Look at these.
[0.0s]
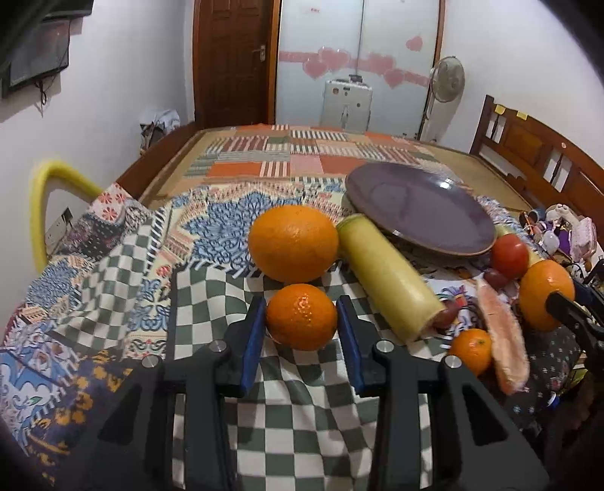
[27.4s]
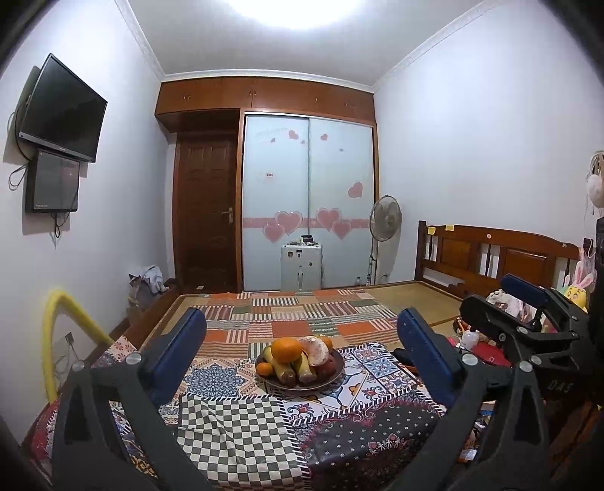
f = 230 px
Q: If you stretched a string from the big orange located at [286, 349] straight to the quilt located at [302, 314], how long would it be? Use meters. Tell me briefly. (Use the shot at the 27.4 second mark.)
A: Roughly 0.827 m.
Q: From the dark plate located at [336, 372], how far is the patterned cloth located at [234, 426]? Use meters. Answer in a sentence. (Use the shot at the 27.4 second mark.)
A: It comes to 0.237 m.
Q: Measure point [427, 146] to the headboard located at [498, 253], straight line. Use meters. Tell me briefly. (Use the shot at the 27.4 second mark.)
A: Just about 1.071 m.
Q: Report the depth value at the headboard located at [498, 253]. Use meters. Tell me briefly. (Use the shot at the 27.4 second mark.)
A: About 1.070 m.
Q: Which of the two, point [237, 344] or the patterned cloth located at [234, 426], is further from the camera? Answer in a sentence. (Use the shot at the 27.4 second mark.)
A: Point [237, 344] is deeper.
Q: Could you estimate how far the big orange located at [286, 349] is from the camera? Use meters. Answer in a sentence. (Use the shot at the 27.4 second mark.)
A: I'd say 0.417 m.
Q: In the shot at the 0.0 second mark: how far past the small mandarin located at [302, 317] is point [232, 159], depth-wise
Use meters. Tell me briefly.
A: Around 0.691 m, I think.
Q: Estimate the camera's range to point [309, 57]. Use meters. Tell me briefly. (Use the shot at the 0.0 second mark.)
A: Looks like 1.492 m.
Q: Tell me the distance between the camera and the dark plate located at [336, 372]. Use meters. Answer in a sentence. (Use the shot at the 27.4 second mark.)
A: It's about 0.429 m away.
